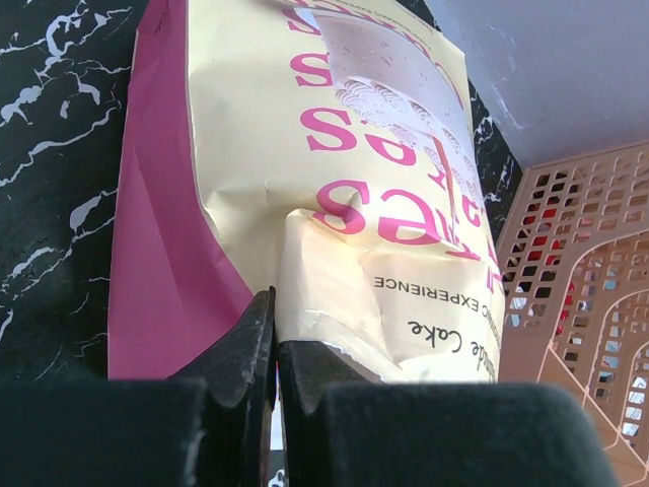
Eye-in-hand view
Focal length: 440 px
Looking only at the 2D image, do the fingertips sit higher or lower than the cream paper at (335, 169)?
Lower
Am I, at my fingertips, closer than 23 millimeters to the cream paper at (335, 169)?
No
